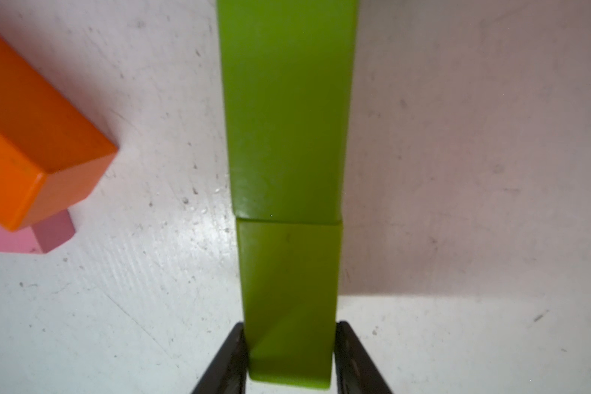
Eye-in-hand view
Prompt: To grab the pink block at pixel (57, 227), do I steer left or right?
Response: I'd say left.

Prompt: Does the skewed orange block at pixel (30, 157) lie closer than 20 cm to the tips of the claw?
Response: Yep.

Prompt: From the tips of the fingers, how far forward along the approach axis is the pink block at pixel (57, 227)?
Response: 2.4 cm from the fingertips.

